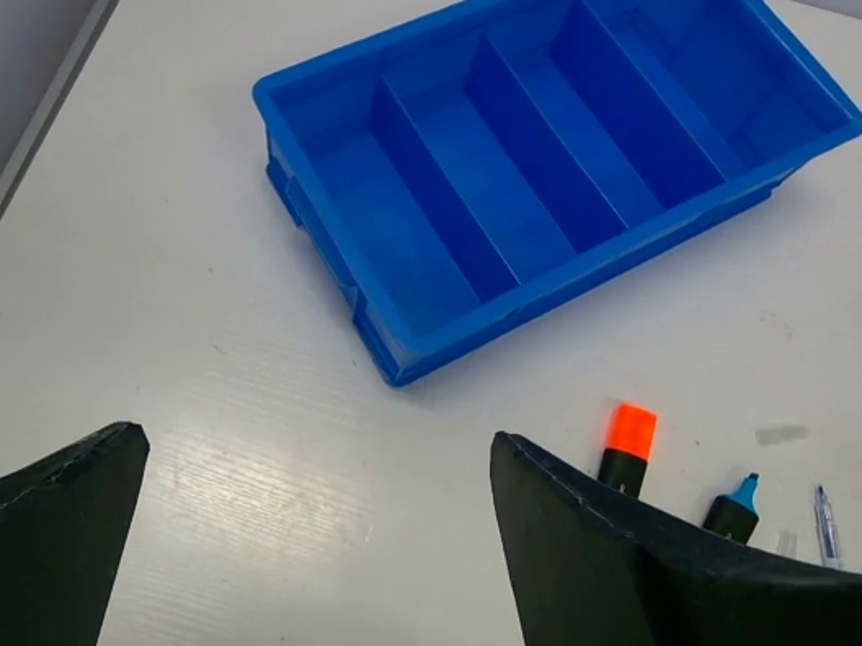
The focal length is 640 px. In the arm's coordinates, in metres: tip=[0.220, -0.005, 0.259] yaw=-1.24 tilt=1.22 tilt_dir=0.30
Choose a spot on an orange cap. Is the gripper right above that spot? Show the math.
Orange cap: at (630, 431)
Spot straight below the gripper: (297, 534)
Gap right in the picture ≈ 0.209 m
Gap up in the picture ≈ 0.065 m
Picture right, in the arm's axes = (cos(yaw), sin(yaw)) = (cos(-1.24), sin(-1.24)) = (0.325, -0.946)
Picture up, in the arm's axes = (-sin(yaw), cos(yaw)) = (0.946, 0.325)
Move = gap right · picture right + gap up · picture up = 0.209 · (0.325, -0.946) + 0.065 · (0.946, 0.325) = (0.129, -0.177) m
Goal = tip + move = (0.220, -0.005) + (0.129, -0.177) = (0.349, -0.182) m
Length of the move = √(0.129² + (-0.177)²) = 0.219 m
Lined up (within 0.02 m)? 0.219 ≥ 0.02, so no
